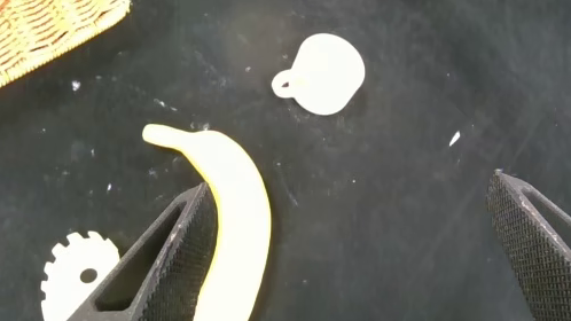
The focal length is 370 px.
To list the banana at (217, 156) ahead of the small cup at (323, 78) when naming things across the image from one edge to the other, which edge, right or left, do you begin at? left
Numbering the items starting from the image's left edge, which gets number 1, the small cup at (323, 78) or the banana at (217, 156)? the banana
